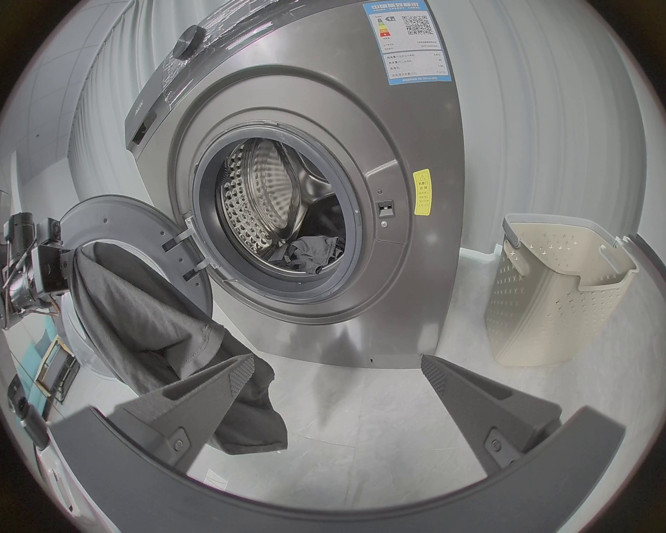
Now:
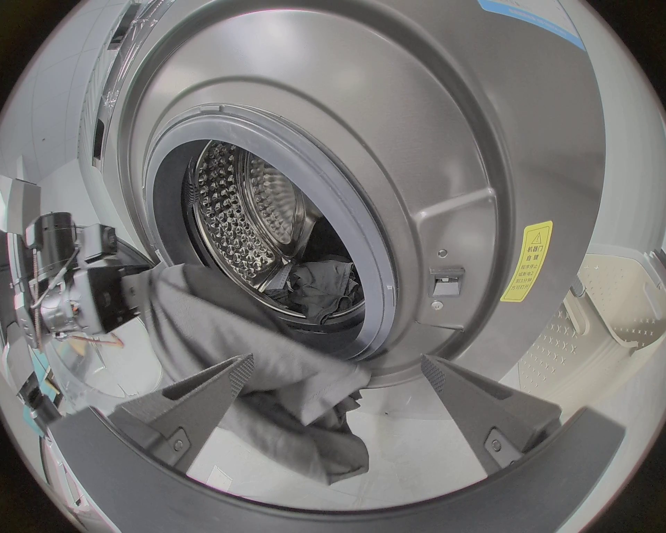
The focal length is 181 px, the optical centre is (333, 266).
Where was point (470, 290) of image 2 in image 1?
[399, 212]
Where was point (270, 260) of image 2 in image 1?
[268, 241]
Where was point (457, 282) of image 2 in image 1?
[391, 208]
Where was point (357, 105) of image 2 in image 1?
[340, 129]
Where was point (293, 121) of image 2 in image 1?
[312, 134]
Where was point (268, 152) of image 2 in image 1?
[300, 147]
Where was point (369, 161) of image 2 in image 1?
[344, 152]
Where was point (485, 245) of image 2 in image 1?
[399, 185]
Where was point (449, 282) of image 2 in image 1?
[387, 209]
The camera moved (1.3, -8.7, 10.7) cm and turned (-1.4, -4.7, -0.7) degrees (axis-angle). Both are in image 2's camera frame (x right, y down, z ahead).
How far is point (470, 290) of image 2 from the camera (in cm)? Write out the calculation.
In image 1: (399, 212)
Lens distortion: too large to triangulate
Estimated depth ≈ 9.8 cm
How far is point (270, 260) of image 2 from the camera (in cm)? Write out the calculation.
In image 1: (268, 241)
Lens distortion: small
Without the rotation = (268, 241) rotated by (1.4, 4.7, 0.7) degrees = (284, 236)
Disparity in y = 236 − 260 = -24 px
Pixels from centre = 236 − 266 = -30 px
Depth = (focal length × move down − pixels from centre × move ahead) ÷ disparity = (181 × (-8.7) − (-30) × 10.7) ÷ (-24) = (-1574.7 − (-321)) ÷ (-24) = -1253.7 ÷ (-24) = 52.2 cm
